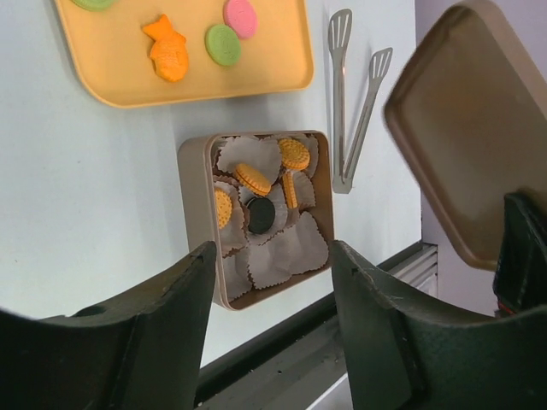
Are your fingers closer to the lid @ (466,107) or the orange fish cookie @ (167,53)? Go with the lid.
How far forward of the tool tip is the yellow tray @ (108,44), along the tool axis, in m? It's 0.217 m.
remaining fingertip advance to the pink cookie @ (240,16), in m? Approx. 0.331 m.
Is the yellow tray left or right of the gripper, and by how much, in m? Approximately 0.146 m to the left.
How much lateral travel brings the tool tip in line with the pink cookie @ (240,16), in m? Probably 0.038 m to the left.
